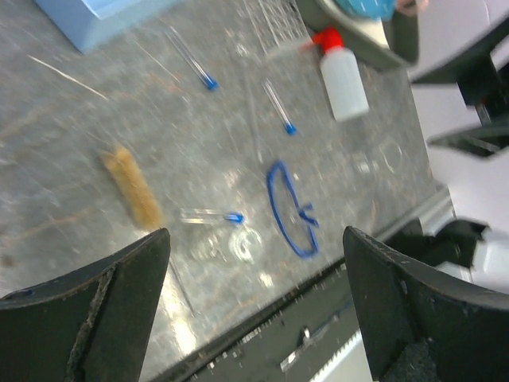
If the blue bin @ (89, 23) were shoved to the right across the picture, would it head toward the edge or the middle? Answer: The middle.
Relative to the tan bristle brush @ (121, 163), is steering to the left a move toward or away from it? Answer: Toward.
